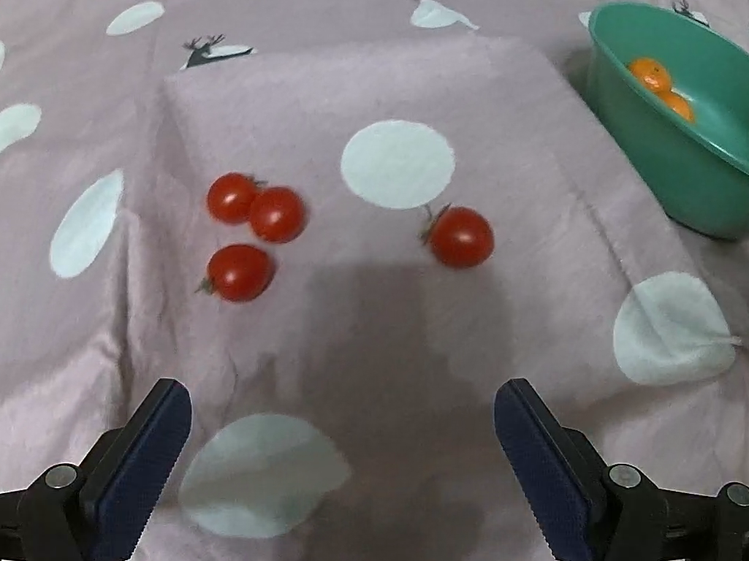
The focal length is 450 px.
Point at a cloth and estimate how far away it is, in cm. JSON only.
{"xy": [342, 546], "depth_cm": 12.9}
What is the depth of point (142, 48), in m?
0.363
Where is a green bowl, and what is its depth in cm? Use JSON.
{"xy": [723, 172], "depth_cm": 17.2}
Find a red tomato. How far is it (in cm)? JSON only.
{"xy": [277, 219], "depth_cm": 22.2}
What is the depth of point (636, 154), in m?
0.221
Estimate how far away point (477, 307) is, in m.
0.208
